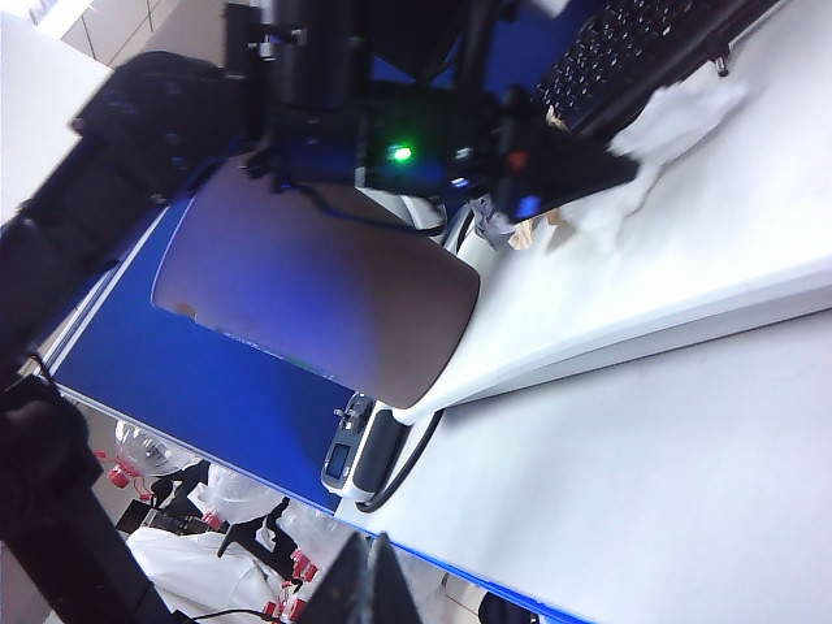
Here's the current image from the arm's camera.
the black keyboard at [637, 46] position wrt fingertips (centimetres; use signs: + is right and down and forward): (+15, -2, +39)
